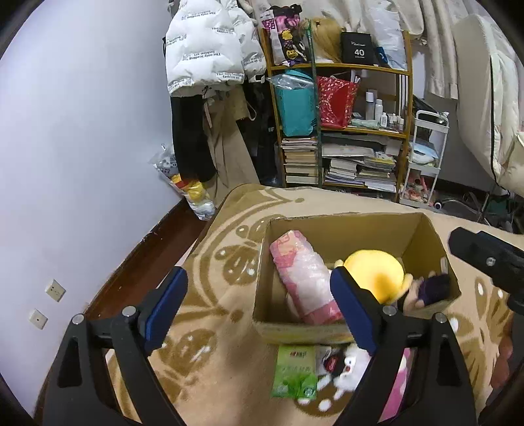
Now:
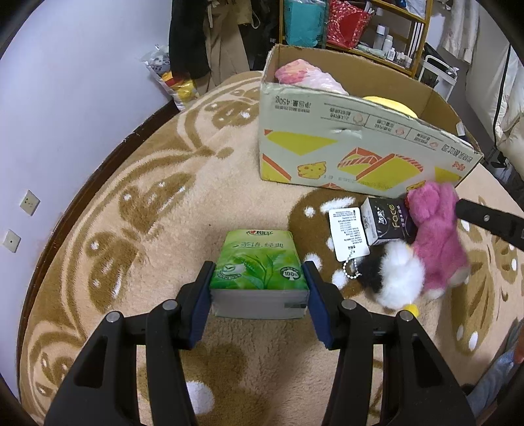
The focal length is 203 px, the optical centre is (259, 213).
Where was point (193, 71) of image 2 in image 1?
[200, 172]
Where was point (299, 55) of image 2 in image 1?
[289, 226]
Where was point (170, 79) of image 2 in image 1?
[179, 182]
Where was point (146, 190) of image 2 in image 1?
[178, 340]
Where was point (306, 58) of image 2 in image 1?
[296, 227]
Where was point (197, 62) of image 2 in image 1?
[203, 165]
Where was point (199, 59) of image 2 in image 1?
[204, 161]
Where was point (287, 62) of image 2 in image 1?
[279, 235]
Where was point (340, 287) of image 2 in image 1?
[324, 410]
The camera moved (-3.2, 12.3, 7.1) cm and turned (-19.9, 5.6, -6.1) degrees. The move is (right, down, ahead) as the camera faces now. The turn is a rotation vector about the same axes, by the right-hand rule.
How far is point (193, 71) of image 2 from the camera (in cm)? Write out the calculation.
Match in image 1: (200, 172)
Lens distortion: too large to triangulate
Depth ≈ 75.0 cm
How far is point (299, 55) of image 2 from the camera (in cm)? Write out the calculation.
Match in image 1: (289, 226)
Lens distortion: too large to triangulate
Depth ≈ 19.1 cm
